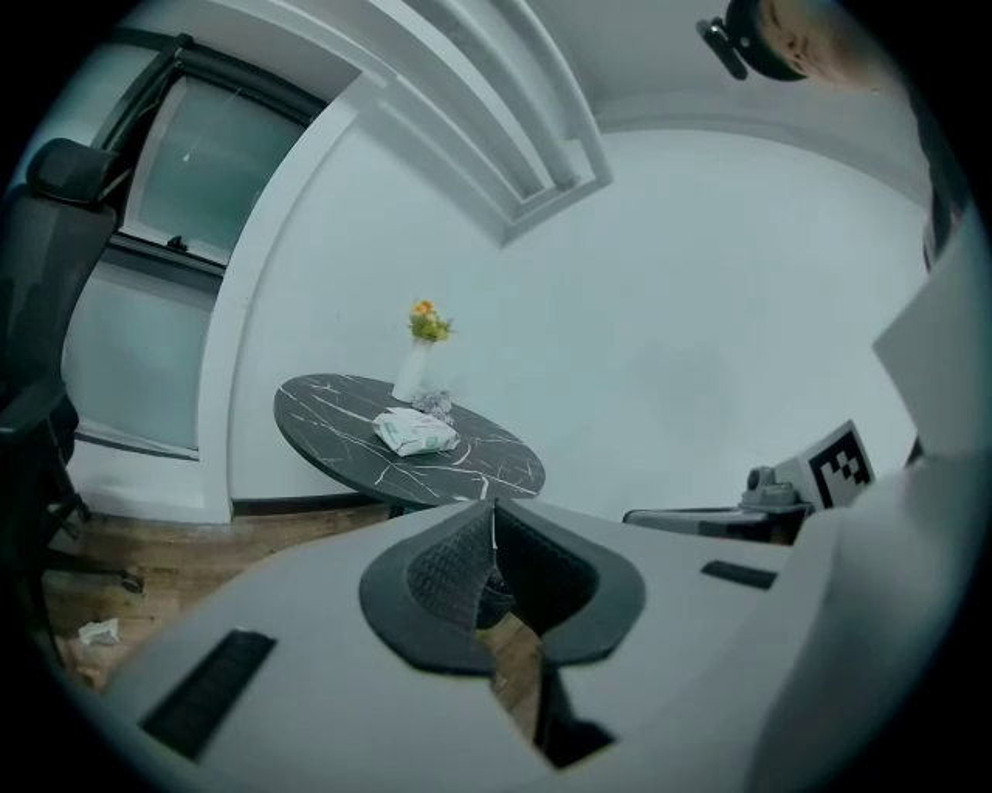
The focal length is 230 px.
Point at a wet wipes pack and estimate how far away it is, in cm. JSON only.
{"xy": [414, 434], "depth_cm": 45.3}
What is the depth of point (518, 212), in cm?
116.6
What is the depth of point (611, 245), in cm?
82.9
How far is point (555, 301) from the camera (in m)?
0.959
